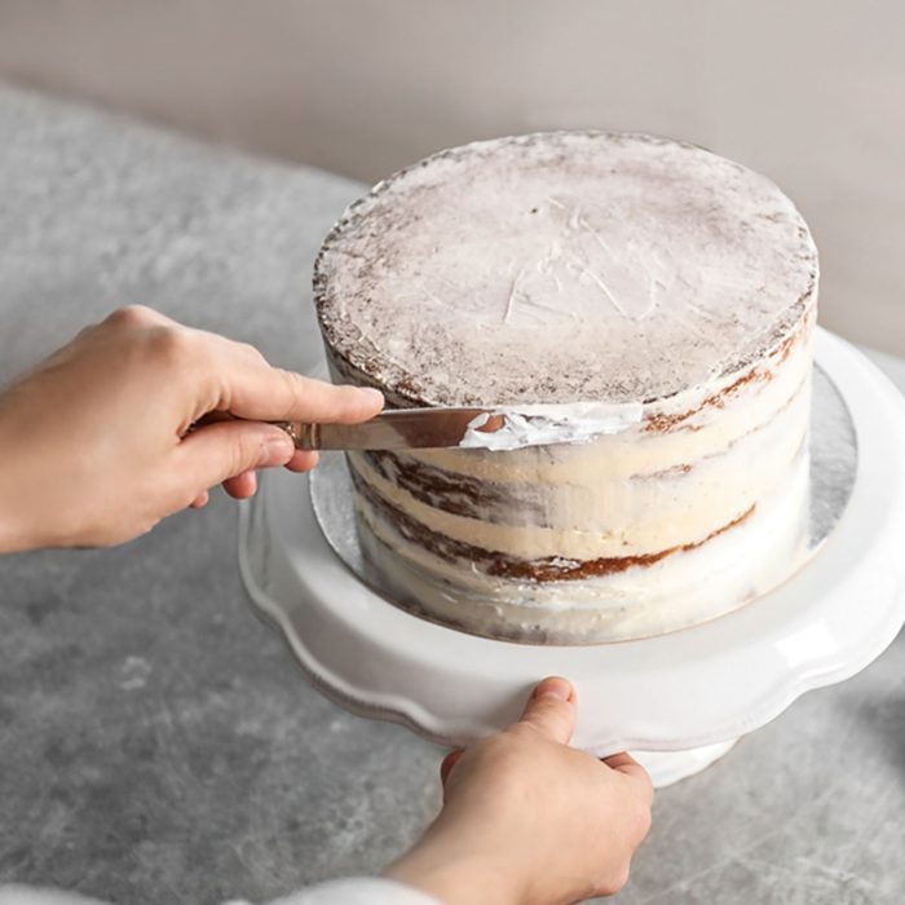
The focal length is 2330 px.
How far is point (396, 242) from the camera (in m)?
0.870
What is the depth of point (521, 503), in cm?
81.5
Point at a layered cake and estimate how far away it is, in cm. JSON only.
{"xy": [570, 339], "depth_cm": 81.7}
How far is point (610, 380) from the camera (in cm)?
79.7
